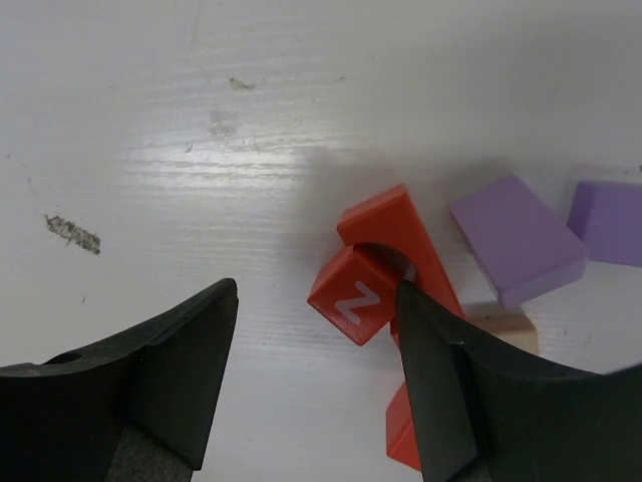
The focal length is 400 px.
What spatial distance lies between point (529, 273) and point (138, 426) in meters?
0.12

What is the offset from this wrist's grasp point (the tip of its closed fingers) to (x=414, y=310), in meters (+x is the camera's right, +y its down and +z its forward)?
(0.031, 0.002, -0.034)

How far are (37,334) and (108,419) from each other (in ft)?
0.65

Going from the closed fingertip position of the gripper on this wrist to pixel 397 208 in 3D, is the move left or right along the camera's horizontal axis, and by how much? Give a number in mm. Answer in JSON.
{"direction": "right", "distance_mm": 31}

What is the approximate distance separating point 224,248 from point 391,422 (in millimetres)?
114

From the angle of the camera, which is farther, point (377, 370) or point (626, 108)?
point (377, 370)

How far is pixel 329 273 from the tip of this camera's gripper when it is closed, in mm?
11

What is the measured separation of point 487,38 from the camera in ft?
0.49

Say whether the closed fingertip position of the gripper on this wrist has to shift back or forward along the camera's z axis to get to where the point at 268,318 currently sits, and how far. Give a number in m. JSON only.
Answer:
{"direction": "forward", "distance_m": 0.045}

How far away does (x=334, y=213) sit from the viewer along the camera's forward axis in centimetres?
17.7

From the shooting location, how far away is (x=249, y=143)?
173mm

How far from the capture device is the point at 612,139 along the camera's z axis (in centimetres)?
15.4

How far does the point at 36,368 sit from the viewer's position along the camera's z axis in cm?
6.6

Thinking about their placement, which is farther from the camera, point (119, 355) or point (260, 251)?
point (260, 251)

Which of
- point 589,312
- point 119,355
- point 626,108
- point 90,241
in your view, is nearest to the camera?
point 119,355

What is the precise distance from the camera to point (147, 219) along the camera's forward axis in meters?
0.19

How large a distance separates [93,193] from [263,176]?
0.09 metres

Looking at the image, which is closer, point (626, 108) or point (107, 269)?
point (626, 108)

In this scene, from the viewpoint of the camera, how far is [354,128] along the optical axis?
0.17 meters

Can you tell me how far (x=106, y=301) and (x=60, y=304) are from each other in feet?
0.09

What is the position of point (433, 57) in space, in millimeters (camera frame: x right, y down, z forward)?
(41, -71, 155)

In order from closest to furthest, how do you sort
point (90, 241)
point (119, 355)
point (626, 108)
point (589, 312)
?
point (119, 355) < point (626, 108) < point (589, 312) < point (90, 241)

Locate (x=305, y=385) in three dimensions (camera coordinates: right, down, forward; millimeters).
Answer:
(-13, 75, 202)

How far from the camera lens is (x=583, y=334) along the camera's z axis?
0.578 ft

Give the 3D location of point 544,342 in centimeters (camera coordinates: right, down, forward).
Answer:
(9.8, 4.8, 17.9)

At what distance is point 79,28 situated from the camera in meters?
0.17

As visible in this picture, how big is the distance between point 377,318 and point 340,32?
11.5 cm
